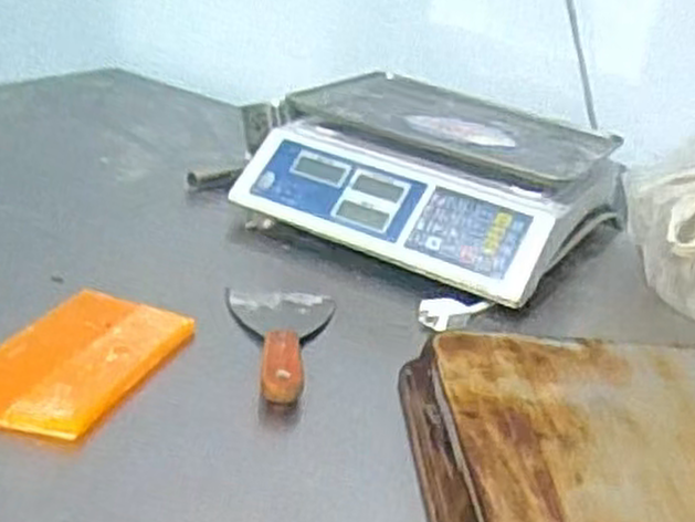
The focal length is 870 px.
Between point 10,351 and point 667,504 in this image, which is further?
point 10,351

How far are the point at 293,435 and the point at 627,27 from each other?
67.4cm

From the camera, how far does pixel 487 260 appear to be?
0.819 meters

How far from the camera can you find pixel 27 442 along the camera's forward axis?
575mm

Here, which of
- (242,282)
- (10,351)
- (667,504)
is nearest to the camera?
(667,504)

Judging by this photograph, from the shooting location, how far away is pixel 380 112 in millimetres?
1009

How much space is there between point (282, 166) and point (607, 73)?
0.422 meters

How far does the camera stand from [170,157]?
1098 mm

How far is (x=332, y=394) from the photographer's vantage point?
0.682 m

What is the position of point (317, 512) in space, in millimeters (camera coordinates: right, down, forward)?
(-19, 160, 556)

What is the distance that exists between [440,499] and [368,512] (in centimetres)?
4.7

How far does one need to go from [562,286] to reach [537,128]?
0.747ft

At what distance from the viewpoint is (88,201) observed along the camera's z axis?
3.130 feet

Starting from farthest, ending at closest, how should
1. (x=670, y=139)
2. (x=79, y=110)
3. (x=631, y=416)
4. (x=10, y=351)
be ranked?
1. (x=79, y=110)
2. (x=670, y=139)
3. (x=10, y=351)
4. (x=631, y=416)

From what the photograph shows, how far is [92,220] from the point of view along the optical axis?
0.914 metres

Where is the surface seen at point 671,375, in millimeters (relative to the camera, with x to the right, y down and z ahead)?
(249, 88, 650)

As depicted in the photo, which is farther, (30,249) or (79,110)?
(79,110)

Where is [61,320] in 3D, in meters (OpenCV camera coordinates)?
(-0.225, 0.047, 0.714)

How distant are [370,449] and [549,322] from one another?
11.34 inches

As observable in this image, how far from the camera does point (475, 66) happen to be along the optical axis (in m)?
1.149

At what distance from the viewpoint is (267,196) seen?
2.992 ft

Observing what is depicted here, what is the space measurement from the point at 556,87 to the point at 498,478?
2.263 feet

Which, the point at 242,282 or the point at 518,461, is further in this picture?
the point at 242,282
